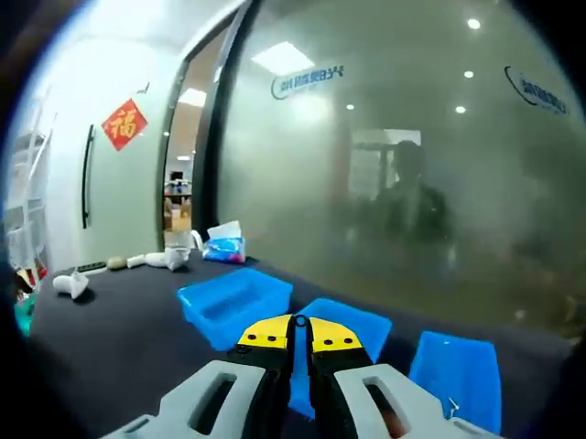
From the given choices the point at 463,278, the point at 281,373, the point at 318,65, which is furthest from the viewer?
the point at 318,65

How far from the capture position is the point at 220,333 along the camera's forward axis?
0.20 m

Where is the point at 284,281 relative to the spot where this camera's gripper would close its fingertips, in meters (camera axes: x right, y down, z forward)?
(-0.055, 0.080, 0.327)

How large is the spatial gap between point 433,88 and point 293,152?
0.37m

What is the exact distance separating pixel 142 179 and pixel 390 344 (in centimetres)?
172.2

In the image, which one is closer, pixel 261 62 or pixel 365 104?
pixel 365 104

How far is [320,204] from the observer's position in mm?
435

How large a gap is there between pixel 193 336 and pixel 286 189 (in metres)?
0.39

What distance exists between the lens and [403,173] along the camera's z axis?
1.051ft

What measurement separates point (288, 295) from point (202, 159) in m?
0.62

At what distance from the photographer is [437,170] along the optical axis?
280 millimetres

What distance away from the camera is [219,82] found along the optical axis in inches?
23.20

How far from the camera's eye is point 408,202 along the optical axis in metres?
0.32

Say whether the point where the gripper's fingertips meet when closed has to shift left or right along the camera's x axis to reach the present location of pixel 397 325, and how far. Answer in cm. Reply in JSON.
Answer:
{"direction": "right", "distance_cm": 16.0}

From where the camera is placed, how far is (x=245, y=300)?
1.131 ft

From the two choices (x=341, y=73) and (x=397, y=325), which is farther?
(x=341, y=73)

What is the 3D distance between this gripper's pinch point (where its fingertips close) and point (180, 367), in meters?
0.21

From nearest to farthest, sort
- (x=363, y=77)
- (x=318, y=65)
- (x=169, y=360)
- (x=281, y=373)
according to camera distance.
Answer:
(x=281, y=373) → (x=169, y=360) → (x=363, y=77) → (x=318, y=65)

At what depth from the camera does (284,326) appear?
91 mm

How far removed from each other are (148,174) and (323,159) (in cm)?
147.1

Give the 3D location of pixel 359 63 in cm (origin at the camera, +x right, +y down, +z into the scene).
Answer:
(13.5, -38.4, 32.5)

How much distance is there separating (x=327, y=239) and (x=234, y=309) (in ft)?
0.81

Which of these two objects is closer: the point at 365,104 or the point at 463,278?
the point at 463,278

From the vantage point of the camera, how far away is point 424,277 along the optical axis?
1.021ft

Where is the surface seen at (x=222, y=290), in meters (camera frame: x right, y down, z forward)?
(-0.145, 0.119, 0.318)

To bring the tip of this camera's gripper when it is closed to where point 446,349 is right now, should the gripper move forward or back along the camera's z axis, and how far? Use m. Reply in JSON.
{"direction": "forward", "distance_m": 0.033}

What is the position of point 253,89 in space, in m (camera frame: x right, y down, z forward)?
(-0.172, -0.476, 0.539)
